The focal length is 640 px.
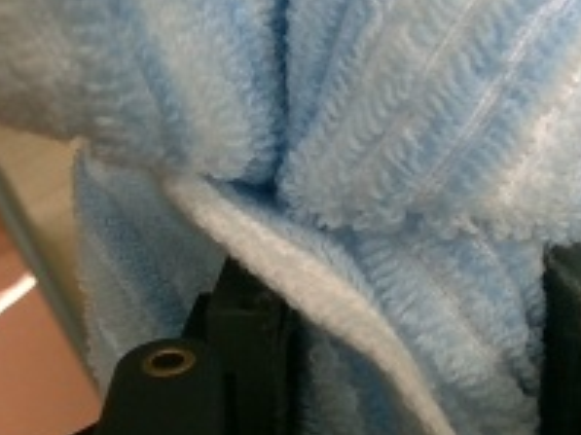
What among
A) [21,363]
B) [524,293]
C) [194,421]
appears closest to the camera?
[194,421]

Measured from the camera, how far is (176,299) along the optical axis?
100mm

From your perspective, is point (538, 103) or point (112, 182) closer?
point (538, 103)

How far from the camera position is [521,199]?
0.078 metres

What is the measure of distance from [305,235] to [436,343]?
0.87 inches

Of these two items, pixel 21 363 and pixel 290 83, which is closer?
pixel 290 83

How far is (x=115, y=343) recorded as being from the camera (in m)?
0.108

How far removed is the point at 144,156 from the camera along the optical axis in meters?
0.083

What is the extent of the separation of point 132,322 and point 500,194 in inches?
2.38

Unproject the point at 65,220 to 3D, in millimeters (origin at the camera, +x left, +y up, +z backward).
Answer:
(94, -1, -277)

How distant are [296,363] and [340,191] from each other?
2.4cm

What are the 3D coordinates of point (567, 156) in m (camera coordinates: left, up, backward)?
(-0.035, 0.008, -0.078)

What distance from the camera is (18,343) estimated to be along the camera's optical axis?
262mm

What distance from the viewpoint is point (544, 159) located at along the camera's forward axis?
0.077m

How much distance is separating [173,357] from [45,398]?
21.0 cm

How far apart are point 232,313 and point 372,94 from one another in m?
0.031

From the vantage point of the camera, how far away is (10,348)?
26.1 centimetres

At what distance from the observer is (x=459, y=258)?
82 mm

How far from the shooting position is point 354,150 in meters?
0.079

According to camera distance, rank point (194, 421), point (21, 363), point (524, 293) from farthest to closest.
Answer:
1. point (21, 363)
2. point (524, 293)
3. point (194, 421)

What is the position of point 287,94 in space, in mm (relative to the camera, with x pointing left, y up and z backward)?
(0, 16, -85)

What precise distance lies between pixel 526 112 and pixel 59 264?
23.5cm

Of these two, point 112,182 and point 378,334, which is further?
point 112,182
